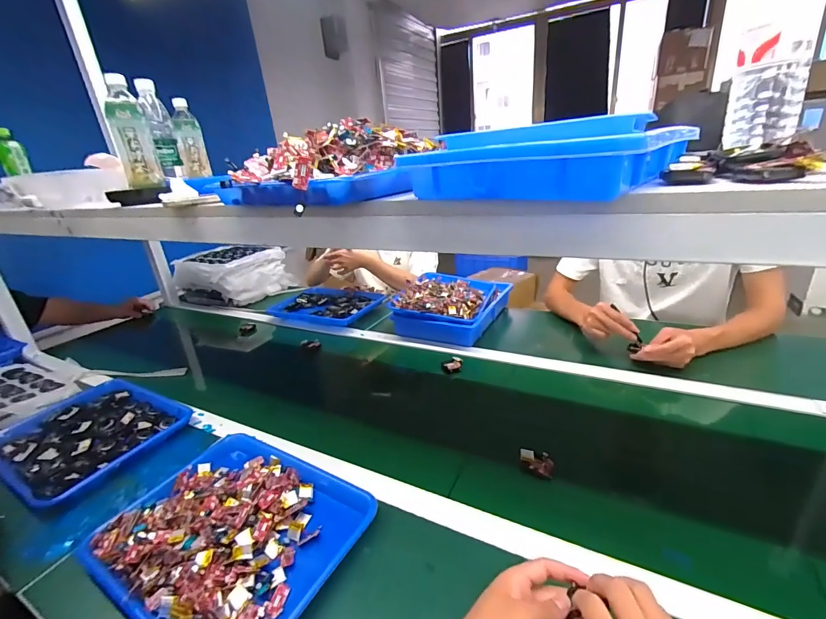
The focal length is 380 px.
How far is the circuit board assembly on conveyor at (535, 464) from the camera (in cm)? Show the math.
Edge pixels: (520, 462), (554, 462)
Actual size: about 5.1 cm
Size in pixels = 554 - 520 = 34 px
Distance from the camera = focal length * actual size / size in pixels = 380 * 5.1 / 34 = 57.0 cm
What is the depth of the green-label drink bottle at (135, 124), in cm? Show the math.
Edge pixels: (110, 72), (148, 188)
Actual size: about 21.8 cm
Size in pixels = sqrt((148 - 110)^2 + (188 - 72)^2) = 122 px
Distance from the camera = focal length * actual size / size in pixels = 380 * 21.8 / 122 = 67.9 cm
